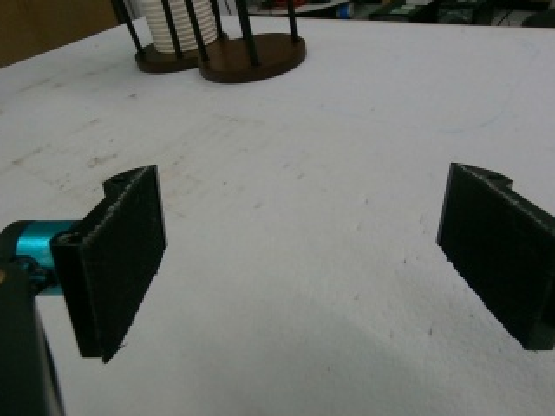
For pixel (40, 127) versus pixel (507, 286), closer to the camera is pixel (507, 286).
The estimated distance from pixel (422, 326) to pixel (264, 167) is 0.129 m.
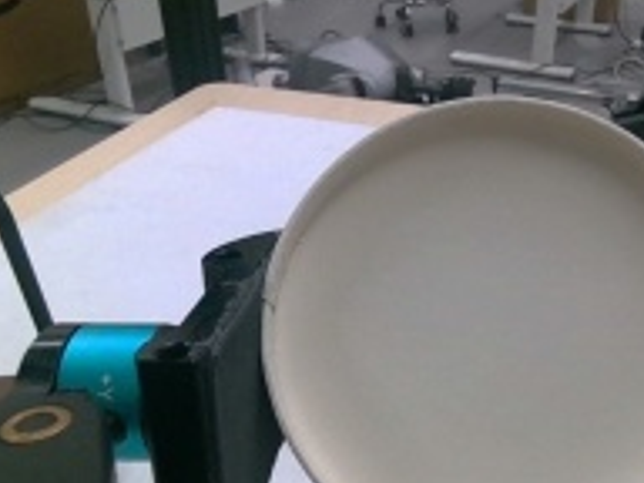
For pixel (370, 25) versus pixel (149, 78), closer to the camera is pixel (149, 78).
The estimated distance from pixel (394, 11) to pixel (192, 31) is 2.238 m.
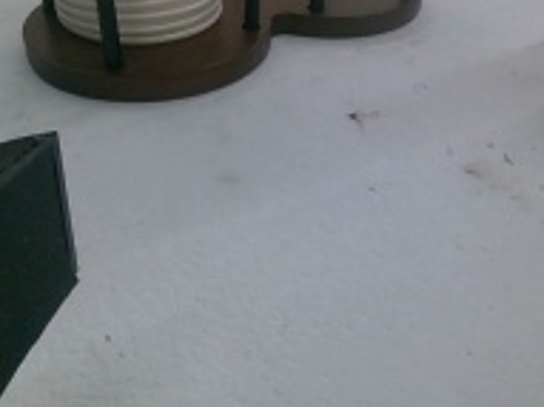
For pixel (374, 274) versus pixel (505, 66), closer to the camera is pixel (374, 274).
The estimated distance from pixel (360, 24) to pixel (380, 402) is 0.194 m.
